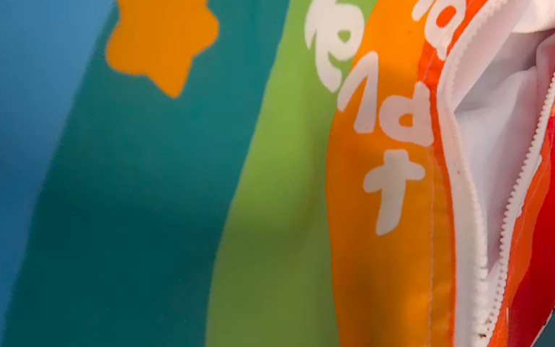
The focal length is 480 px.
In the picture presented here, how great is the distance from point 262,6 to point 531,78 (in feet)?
0.595

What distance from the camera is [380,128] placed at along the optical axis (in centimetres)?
14.3

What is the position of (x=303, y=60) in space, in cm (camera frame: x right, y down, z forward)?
(0.8, -2.5, 12.7)

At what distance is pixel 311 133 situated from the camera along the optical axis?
134mm

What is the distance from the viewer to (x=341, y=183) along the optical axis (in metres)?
0.139

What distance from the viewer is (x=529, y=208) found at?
22.3cm

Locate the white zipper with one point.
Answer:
(479, 260)

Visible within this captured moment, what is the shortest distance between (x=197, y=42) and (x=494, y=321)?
172 millimetres

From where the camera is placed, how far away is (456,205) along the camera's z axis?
4.81 inches

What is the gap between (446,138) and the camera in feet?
0.456

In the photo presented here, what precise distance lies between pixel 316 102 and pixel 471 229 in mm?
51

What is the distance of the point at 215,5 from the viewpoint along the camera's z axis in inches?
4.12

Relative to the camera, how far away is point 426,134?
14.1 centimetres

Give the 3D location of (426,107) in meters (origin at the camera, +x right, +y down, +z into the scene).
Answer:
(0.046, -0.019, 0.150)
